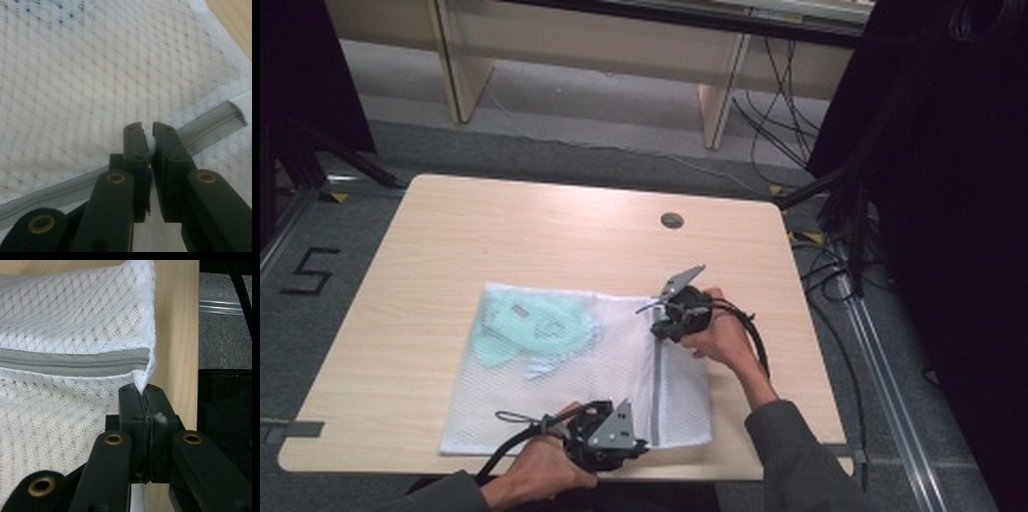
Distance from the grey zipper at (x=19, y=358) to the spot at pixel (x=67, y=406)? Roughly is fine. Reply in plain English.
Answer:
The spot at pixel (x=67, y=406) and the grey zipper at (x=19, y=358) are 0.06 m apart.
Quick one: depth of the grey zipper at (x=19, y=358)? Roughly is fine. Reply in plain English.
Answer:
Seen from the camera, the grey zipper at (x=19, y=358) lies at a depth of 0.16 m.
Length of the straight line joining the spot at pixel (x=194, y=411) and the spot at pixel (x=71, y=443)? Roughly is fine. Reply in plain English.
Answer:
The vector from the spot at pixel (x=194, y=411) to the spot at pixel (x=71, y=443) has a length of 0.07 m.
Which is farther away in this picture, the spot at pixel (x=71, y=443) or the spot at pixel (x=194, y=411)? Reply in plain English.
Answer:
As for the spot at pixel (x=71, y=443) and the spot at pixel (x=194, y=411), the farther away is the spot at pixel (x=194, y=411).
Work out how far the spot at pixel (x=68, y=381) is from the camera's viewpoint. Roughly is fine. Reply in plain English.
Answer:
From where the picture was taken, the spot at pixel (x=68, y=381) is about 0.14 m away.
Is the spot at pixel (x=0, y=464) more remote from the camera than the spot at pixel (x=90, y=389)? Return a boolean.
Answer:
False
